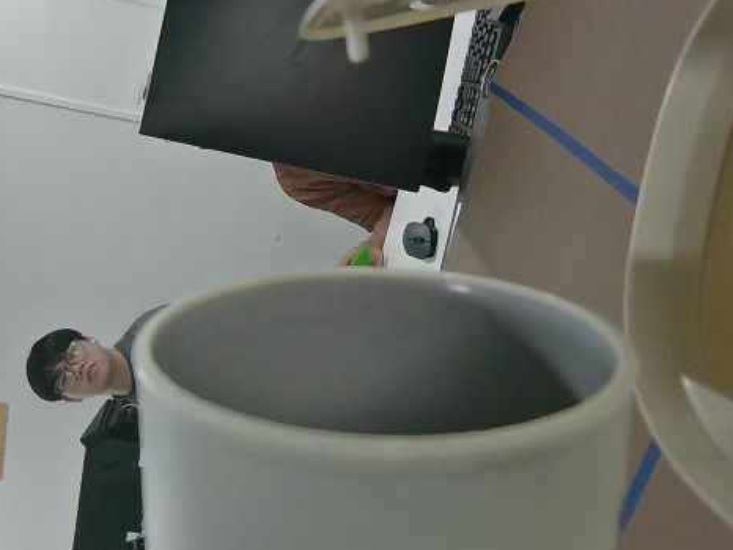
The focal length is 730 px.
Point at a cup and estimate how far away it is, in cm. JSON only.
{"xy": [362, 420], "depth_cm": 15.7}
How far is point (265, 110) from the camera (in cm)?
79.1
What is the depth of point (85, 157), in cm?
271.0
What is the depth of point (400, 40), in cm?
81.7
